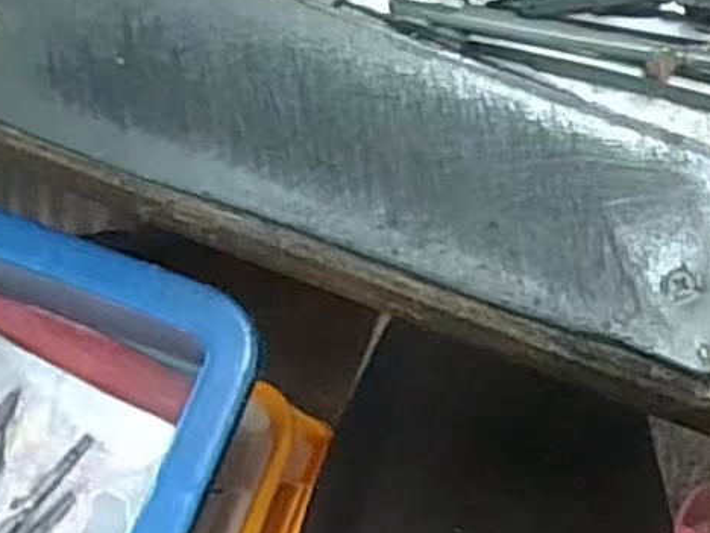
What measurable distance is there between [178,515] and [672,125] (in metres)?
0.17

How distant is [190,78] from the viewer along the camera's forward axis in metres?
0.24

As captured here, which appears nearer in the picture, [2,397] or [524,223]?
[524,223]

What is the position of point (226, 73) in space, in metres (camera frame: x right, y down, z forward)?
(-0.033, -0.050, 0.244)

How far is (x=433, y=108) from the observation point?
0.782 ft

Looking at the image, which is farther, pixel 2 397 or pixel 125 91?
pixel 2 397

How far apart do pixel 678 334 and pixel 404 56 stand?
0.10 m

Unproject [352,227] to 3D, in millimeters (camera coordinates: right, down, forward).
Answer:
(0, -10, 232)

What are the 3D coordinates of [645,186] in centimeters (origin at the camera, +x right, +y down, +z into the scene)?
(7.3, -2.0, 23.1)

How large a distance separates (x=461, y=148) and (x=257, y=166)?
5.2cm

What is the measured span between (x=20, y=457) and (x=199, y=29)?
0.571 ft

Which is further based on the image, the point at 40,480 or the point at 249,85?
the point at 40,480

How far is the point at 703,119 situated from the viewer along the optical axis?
0.25 metres

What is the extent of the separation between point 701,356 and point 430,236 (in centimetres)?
7.1

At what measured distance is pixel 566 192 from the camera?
0.23m

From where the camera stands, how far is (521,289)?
0.738 ft

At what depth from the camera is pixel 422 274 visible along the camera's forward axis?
0.747ft

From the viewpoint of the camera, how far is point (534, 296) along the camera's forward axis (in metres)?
0.23

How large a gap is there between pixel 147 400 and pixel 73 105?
132 mm

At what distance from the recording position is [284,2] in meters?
0.25

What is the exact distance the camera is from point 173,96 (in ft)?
0.80
